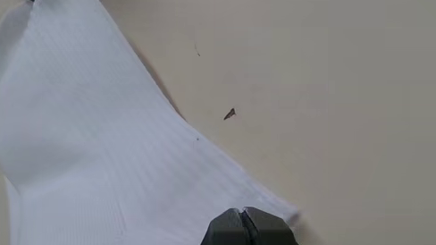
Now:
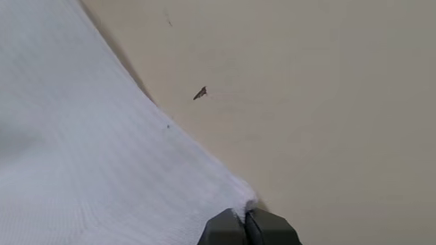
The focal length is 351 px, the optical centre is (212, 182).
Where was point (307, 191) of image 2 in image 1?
[326, 195]
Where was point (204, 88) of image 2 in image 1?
[232, 109]
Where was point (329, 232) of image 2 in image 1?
[347, 230]
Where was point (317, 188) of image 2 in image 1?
[335, 192]
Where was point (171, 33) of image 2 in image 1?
[200, 63]
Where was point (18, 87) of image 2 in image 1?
[70, 113]
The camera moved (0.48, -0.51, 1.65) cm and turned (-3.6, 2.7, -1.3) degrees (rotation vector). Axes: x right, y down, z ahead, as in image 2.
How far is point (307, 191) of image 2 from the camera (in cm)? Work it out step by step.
In image 1: (326, 195)
Lens distortion: small
With the camera's turn undone = (326, 195) rotated by (3.6, -2.7, 1.3) degrees = (308, 175)
Shift in y = 175 - 191 = -16 px
Pixels from centre = 175 - 182 = -7 px
Depth = (focal length · move down - pixels from centre · move ahead) / shift = (351 · (-0.51) - (-7) · 1.65) / (-16) = (-179.01 - (-11.55)) / (-16) = -167.46 / (-16) = 10.5 cm
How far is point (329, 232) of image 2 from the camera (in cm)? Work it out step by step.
In image 1: (347, 230)
Lens distortion: small
With the camera's turn undone = (347, 230) rotated by (3.6, -2.7, 1.3) degrees = (327, 210)
Shift in y = 210 - 232 = -22 px
Pixels from centre = 210 - 182 = 28 px
Depth = (focal length · move down - pixels from centre · move ahead) / shift = (351 · (-0.51) - 28 · 1.65) / (-22) = (-179.01 - 46.2) / (-22) = -225.21 / (-22) = 10.2 cm
